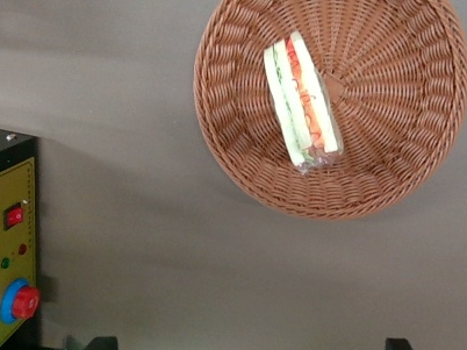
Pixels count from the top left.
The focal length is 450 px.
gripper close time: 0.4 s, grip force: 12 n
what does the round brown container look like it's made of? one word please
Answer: wicker
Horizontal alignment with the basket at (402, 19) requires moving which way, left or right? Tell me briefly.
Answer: Right.
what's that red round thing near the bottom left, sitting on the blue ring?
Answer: it's a red push button on a yellow control box.
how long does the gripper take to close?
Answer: 0.4 s
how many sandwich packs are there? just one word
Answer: one
